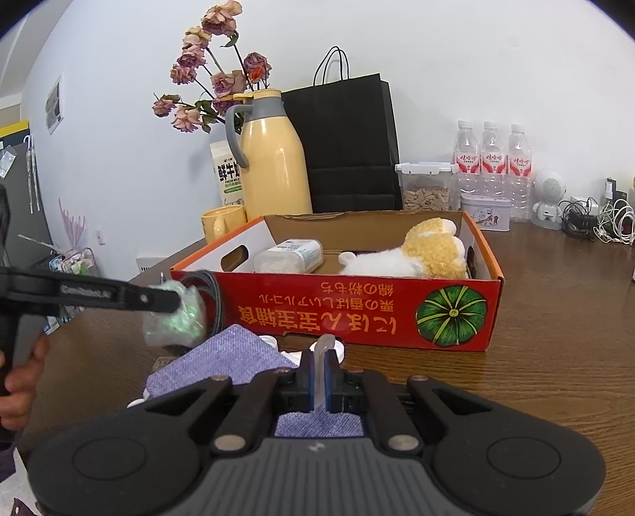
From the camera's point of view, is the box at column 318, row 310 or the purple cloth at column 229, row 361 farther away? Answer: the box
Tell me how far it is between the spot at column 359, row 193 and the bag at column 174, row 326. Roughly is fine. Answer: ~51 centimetres
Work out how far the bag at column 174, row 326 is from the camera's viewpoint. Roughly is fine. Answer: It's roughly 22 centimetres from the lens.
distance from camera to the spot at column 156, row 72? Roughly is fine. Answer: I'd estimate 78 centimetres.
What's the depth of the spot at column 294, row 185 in this frame? Roughly is fine. Answer: Roughly 56 centimetres.
